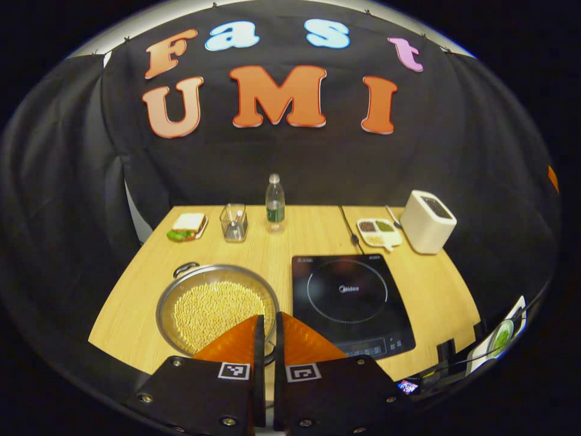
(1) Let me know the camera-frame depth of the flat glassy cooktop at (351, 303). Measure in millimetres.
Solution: 354
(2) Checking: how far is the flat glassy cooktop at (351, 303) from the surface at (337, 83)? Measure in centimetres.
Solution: 73.7
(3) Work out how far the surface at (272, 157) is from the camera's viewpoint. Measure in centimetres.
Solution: 65.8
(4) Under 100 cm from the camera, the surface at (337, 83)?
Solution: yep
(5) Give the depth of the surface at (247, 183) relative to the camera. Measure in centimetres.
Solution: 72.3
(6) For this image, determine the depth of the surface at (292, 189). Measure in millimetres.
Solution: 750
